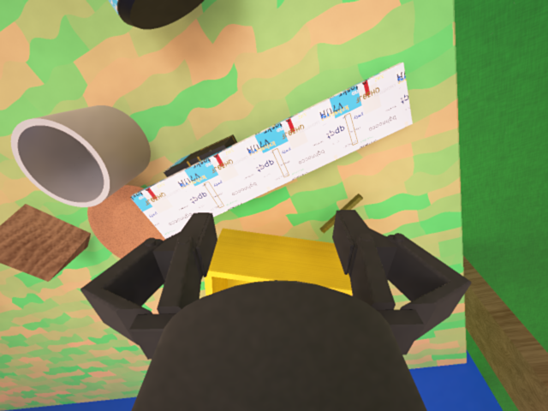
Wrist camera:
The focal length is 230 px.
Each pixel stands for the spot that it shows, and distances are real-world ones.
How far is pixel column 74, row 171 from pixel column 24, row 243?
~14 cm
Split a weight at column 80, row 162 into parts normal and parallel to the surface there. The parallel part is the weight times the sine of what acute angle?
~89 degrees
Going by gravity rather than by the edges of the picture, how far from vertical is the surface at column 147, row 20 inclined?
~0 degrees
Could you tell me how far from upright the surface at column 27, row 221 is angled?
~26 degrees
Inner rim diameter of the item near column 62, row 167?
~7 cm
